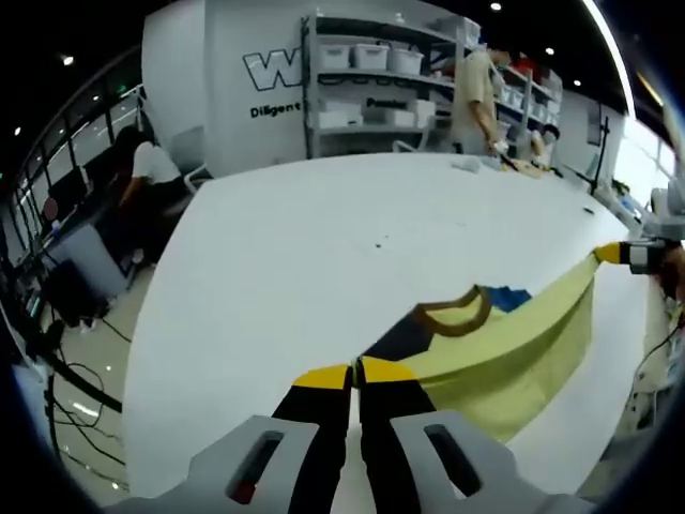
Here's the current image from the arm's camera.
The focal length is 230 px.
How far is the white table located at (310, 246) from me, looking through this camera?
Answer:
42.0 centimeters
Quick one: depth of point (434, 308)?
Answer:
30.0 centimeters
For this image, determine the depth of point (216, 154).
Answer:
193.6 centimeters
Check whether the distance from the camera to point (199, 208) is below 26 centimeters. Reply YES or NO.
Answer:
NO
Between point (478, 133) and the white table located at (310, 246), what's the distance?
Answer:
127.5 centimeters
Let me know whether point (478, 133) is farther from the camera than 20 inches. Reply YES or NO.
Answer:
YES
